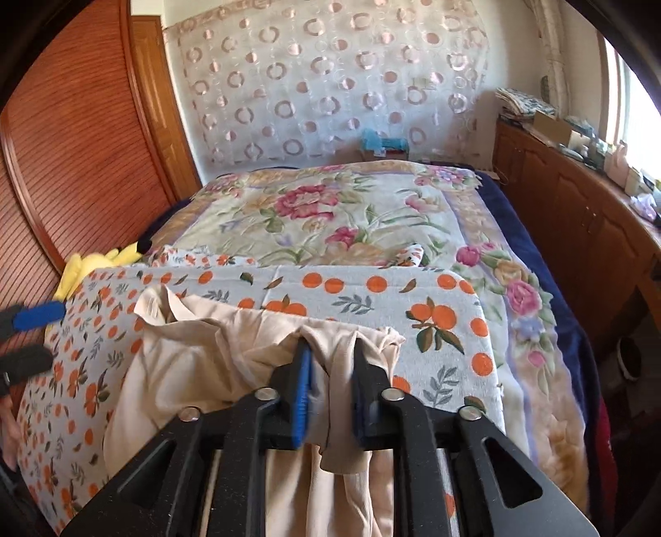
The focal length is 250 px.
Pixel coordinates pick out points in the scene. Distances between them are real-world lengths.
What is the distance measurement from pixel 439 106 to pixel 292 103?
3.376 feet

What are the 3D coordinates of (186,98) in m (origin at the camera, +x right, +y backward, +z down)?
(-1.118, -1.440, -1.493)

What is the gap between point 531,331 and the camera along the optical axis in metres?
0.489

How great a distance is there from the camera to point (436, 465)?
0.160 ft

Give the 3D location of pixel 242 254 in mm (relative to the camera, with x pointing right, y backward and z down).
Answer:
(-280, -816, -111)

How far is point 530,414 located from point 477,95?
188.7 centimetres

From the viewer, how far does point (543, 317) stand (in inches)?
19.73

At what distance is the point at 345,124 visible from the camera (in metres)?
1.618

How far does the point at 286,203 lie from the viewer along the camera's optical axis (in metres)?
1.031

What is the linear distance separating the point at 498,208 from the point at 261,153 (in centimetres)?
171.0

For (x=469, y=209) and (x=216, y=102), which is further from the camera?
(x=216, y=102)

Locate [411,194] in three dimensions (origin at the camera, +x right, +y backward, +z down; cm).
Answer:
(33.5, -98.6, -38.3)

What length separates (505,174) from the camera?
54.81 inches

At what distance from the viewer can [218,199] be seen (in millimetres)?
1088

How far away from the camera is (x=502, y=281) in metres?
0.610

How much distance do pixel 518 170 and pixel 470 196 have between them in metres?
0.735

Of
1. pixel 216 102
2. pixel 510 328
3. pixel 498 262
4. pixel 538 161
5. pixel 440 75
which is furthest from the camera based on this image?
pixel 216 102

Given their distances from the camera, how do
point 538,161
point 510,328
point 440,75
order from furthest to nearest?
point 440,75 → point 538,161 → point 510,328

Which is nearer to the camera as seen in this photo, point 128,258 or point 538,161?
point 128,258

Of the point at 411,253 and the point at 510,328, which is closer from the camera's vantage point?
the point at 510,328

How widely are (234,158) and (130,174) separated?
1.176 meters

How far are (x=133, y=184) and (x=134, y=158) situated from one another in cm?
12.5

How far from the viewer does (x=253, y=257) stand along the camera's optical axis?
2.639 feet
